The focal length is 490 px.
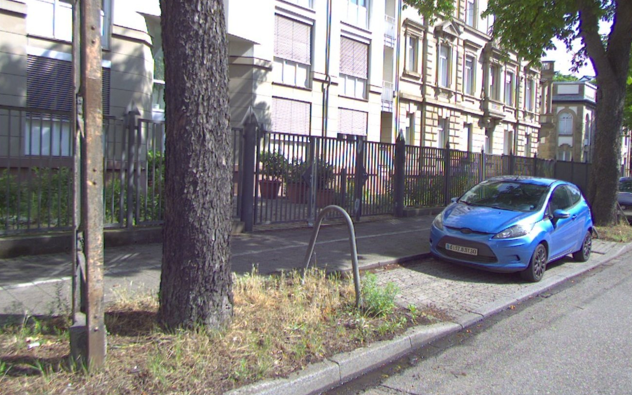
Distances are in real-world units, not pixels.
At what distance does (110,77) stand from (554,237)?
714 cm

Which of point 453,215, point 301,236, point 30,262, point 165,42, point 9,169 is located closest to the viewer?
point 165,42

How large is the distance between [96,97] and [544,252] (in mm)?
6698

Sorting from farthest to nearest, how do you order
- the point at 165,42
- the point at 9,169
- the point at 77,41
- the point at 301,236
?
the point at 9,169, the point at 301,236, the point at 165,42, the point at 77,41

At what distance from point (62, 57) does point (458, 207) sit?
10444mm

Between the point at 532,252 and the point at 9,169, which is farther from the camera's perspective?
the point at 9,169

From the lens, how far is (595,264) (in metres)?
8.90

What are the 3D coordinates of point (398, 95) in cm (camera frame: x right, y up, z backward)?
(397, 471, -2347)

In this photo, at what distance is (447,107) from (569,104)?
25.6 m

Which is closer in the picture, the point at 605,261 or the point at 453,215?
the point at 453,215

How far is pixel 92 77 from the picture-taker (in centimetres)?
295

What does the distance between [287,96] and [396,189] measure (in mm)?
6693

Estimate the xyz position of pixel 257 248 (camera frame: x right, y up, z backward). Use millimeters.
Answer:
(-932, -781, -7685)

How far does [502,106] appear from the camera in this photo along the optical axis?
31519 mm

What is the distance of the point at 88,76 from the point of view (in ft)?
9.66

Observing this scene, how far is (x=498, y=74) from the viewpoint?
31.6 metres

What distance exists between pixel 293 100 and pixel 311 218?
851 cm

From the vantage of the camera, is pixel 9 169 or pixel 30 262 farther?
pixel 9 169

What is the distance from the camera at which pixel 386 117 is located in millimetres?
23579

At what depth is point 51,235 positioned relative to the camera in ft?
22.0

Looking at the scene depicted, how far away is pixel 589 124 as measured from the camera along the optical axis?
154ft

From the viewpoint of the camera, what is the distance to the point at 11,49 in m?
11.2

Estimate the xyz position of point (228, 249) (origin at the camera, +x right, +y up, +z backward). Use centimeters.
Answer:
(-138, -79, -762)
